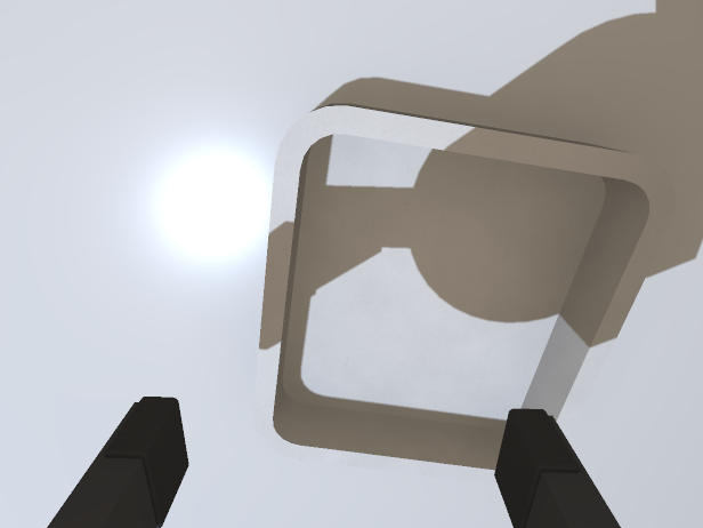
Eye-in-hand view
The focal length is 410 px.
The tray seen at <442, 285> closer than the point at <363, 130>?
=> no
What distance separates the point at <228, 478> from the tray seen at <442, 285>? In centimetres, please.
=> 14.2 cm
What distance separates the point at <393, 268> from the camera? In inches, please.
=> 6.1 in
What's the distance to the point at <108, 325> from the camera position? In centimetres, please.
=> 16.8 cm
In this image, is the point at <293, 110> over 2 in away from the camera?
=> yes
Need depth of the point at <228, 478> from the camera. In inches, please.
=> 7.9 in
